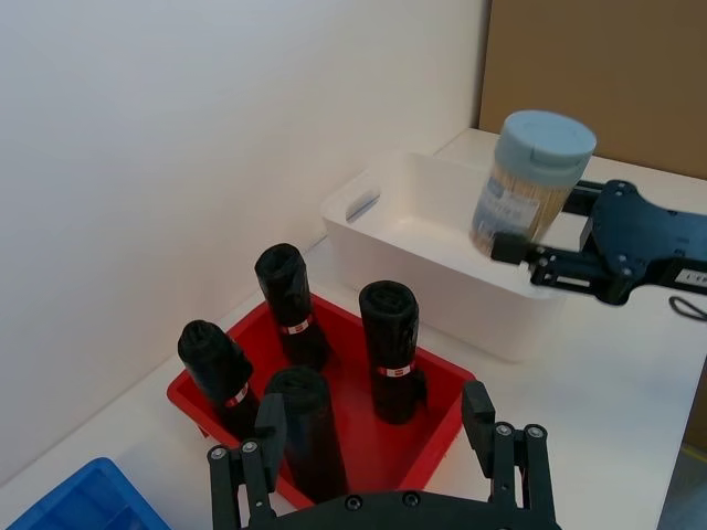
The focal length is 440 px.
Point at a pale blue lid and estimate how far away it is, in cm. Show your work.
Location: (544, 146)
Endpoints: (500, 133), (587, 162)
Apparent span = sqrt((587 - 500)^2 + (162 - 133)^2) = 92 px
Real span: about 4.8 cm
Distance = focal length * real span / apparent span = 440 * 4.8 / 92 = 23.0 cm
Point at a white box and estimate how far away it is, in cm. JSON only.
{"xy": [399, 221], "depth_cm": 68.3}
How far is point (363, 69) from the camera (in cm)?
61.2
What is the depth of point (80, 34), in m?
0.338
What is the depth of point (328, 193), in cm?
65.7
